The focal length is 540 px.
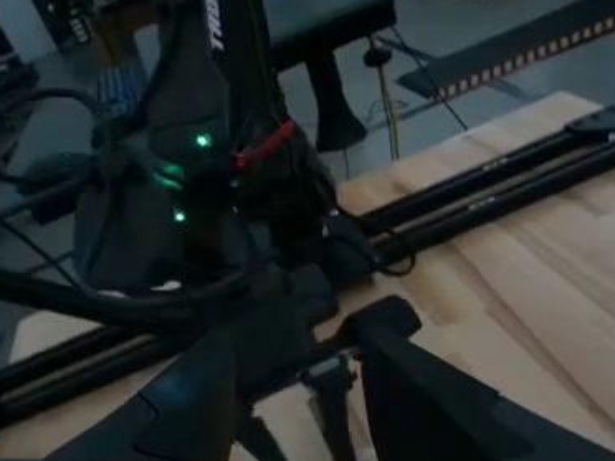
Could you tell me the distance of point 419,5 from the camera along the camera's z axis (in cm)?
443.1

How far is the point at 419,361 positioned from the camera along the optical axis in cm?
8.8

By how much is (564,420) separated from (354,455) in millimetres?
152

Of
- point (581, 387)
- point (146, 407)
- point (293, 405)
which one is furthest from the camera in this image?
point (293, 405)

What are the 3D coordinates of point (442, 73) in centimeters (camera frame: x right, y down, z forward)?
(74.6, -88.1, 316.7)

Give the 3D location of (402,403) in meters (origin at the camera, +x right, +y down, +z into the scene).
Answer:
(0.015, 0.027, 0.085)

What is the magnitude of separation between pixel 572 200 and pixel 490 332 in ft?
0.635

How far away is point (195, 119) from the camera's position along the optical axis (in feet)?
1.123

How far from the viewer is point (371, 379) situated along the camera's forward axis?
100 mm

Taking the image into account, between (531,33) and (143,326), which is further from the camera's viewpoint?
(531,33)

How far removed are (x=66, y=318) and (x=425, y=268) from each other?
419 millimetres

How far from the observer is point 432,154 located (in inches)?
27.77

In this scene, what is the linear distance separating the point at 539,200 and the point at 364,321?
33.1 cm

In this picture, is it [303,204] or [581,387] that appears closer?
[581,387]

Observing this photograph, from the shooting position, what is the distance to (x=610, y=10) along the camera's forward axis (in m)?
3.209

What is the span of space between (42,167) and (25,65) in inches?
178.20

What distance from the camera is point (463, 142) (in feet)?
2.316

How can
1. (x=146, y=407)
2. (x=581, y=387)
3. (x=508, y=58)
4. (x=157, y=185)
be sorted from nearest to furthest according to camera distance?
(x=146, y=407)
(x=157, y=185)
(x=581, y=387)
(x=508, y=58)

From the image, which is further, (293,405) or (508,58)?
(508,58)

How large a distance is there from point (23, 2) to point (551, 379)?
5.338m

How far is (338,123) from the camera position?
262.0 centimetres

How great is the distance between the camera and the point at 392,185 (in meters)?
0.671

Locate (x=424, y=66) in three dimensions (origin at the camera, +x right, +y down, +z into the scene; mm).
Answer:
(675, -963, 3311)
